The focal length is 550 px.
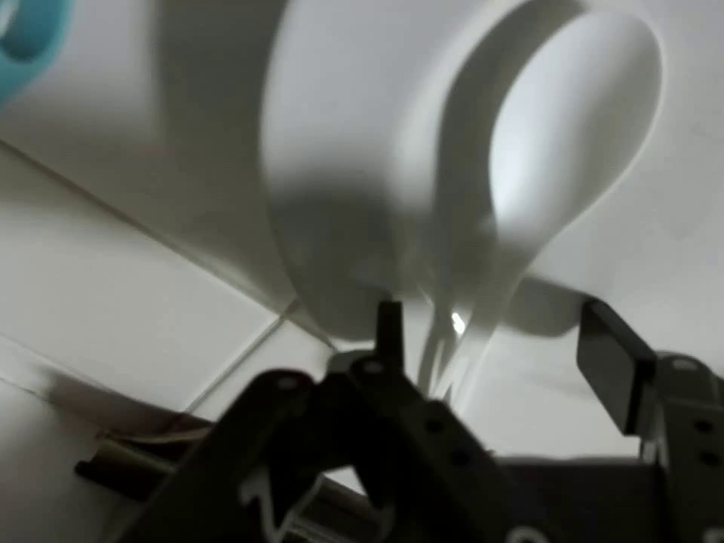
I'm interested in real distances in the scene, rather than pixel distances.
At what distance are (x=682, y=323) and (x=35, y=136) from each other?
7.99 inches

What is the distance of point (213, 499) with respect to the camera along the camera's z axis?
0.087 meters

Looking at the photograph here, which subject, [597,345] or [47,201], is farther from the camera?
[47,201]

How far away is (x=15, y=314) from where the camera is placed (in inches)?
9.55

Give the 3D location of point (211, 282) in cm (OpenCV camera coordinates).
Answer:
(-5.4, 0.4, 20.3)

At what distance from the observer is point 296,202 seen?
5.75 inches

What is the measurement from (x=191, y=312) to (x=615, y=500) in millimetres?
170

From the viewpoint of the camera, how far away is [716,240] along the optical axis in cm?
13.8

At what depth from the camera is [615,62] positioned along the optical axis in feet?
0.380

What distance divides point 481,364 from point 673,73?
4.08 inches

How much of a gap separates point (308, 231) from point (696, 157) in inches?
3.86

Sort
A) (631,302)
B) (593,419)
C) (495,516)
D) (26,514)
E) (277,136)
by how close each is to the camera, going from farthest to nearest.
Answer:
1. (26,514)
2. (593,419)
3. (631,302)
4. (277,136)
5. (495,516)

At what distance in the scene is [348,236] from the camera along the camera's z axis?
0.153m

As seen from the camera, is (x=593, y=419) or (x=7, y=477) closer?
(x=593, y=419)

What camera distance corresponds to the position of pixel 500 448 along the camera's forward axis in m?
0.200

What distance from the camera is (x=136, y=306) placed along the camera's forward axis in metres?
0.222

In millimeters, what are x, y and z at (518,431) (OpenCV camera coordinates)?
(56, 57, 195)

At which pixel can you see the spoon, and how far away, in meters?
(580, 113), 0.124 meters
